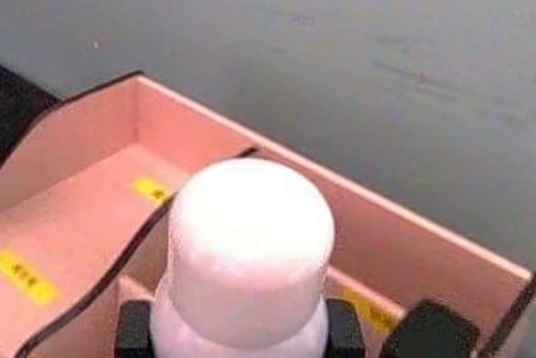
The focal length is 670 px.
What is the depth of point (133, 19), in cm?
58.3
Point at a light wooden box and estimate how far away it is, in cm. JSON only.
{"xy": [14, 283], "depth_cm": 36.1}
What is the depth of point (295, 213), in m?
0.13
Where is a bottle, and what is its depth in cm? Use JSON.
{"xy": [237, 326], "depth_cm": 12.9}
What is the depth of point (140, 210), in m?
0.42
